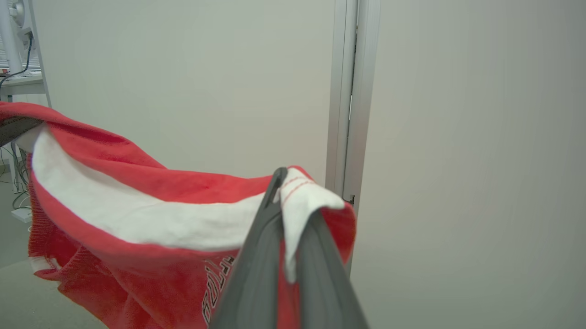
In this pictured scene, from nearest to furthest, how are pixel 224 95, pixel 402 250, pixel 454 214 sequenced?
pixel 454 214 → pixel 402 250 → pixel 224 95

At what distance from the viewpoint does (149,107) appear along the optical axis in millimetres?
571

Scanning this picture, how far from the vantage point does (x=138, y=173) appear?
0.156m

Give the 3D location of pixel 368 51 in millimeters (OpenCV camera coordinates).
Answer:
(129, -184, 375)

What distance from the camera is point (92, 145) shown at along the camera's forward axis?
16.2 centimetres

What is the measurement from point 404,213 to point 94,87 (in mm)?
862

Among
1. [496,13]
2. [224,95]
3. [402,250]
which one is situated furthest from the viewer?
[224,95]

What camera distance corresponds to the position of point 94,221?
0.134 meters

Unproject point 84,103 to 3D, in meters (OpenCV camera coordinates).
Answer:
(-0.627, -0.173, 0.659)

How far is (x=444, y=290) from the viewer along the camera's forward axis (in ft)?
1.392

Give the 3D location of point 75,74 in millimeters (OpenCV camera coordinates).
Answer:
(-642, -257, 642)

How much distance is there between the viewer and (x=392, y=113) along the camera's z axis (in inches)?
15.10

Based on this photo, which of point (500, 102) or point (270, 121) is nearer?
point (500, 102)

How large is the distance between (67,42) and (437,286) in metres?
1.134

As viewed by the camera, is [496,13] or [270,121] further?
[270,121]

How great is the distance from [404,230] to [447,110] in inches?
8.99

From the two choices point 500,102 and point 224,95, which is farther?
point 224,95

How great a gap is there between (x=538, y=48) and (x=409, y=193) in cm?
27.7

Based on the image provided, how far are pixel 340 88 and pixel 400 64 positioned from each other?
10.2cm

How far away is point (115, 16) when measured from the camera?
0.542 metres

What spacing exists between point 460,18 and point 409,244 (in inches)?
15.29

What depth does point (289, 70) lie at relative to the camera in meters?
0.428

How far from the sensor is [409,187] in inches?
15.85
